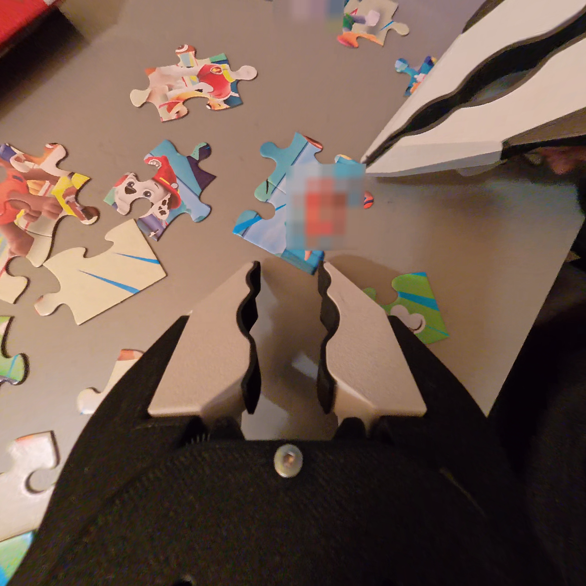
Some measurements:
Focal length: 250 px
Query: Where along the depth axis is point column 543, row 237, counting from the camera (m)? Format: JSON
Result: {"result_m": 0.178}
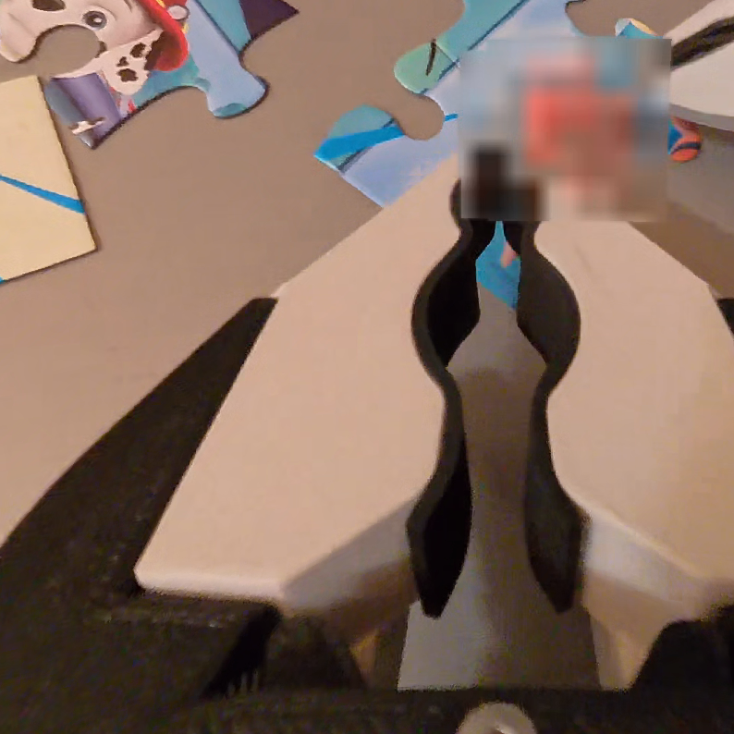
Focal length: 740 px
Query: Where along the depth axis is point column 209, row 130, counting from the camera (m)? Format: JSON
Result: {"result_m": 0.175}
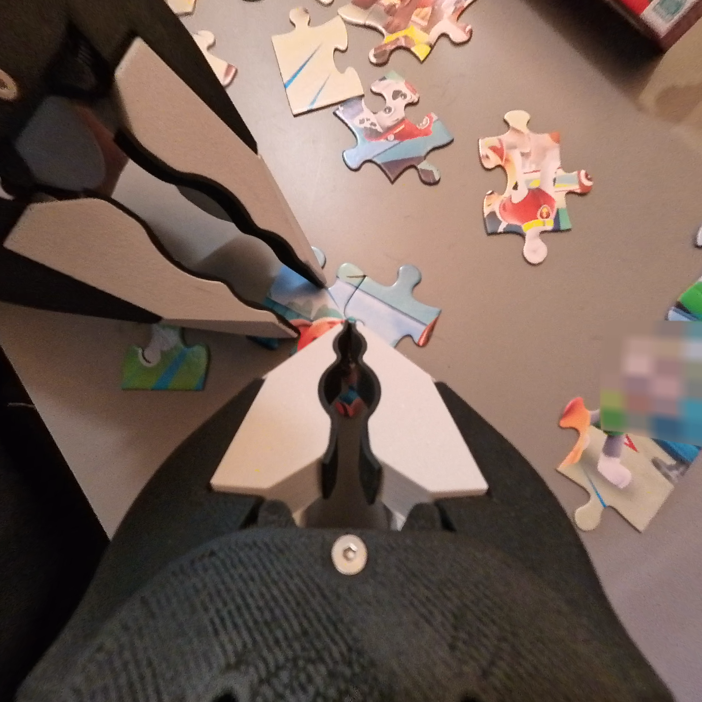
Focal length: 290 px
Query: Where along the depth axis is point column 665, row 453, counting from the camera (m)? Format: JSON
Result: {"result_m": 0.139}
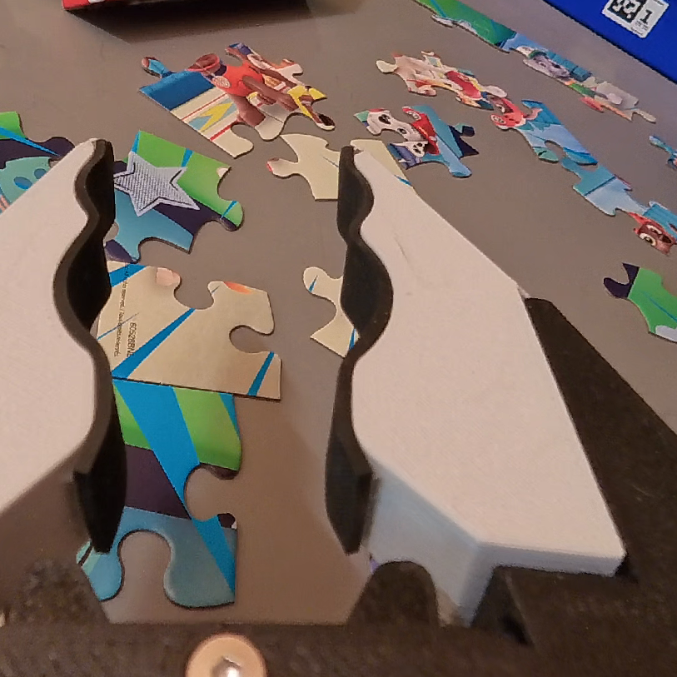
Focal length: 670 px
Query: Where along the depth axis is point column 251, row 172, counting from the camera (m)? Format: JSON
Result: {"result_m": 0.283}
